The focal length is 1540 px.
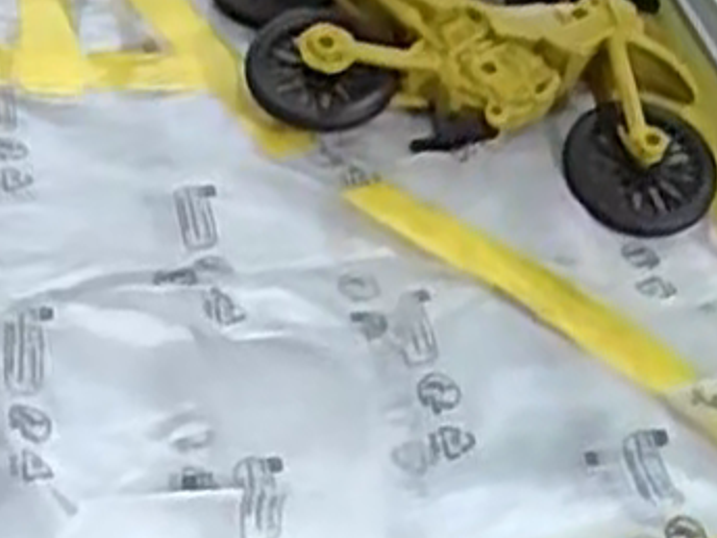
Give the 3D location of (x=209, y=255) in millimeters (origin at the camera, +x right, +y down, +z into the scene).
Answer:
(-34, -3, 353)

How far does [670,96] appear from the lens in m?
0.404

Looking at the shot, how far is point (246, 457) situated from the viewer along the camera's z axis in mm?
308

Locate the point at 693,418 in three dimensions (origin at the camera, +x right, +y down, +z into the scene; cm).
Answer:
(7.1, 3.2, 33.3)

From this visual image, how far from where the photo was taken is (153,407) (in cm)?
31.4

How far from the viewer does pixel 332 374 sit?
0.330m

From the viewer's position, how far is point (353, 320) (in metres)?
0.344

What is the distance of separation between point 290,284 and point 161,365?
4.1 centimetres

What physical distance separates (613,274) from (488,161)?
0.143 ft

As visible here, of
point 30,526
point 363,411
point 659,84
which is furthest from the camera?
point 659,84

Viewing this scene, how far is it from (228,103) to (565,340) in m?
0.110

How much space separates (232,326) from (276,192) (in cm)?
5.4

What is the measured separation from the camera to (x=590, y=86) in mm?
398

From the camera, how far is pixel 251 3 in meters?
0.410

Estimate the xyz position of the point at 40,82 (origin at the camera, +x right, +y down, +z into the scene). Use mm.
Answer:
(-81, -48, 390)

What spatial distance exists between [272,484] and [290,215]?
0.083 m

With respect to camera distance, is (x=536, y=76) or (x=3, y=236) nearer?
(x=3, y=236)

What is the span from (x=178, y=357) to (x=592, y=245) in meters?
0.108

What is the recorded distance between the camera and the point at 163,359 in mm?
322

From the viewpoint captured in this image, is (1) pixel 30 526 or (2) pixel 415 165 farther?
(2) pixel 415 165

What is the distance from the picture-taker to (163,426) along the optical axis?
1.022 feet

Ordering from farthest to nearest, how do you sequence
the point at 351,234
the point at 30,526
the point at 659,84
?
the point at 659,84
the point at 351,234
the point at 30,526
